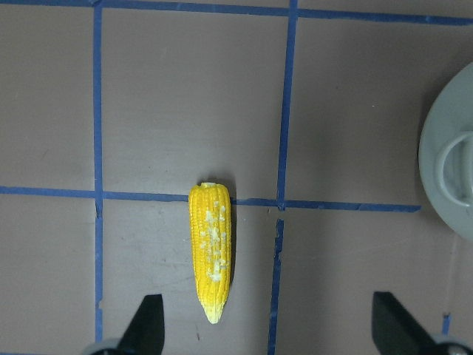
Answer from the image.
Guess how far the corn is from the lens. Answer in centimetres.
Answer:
~40.2 cm
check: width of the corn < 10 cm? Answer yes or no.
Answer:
Yes
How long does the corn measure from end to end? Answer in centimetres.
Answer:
~18.2 cm
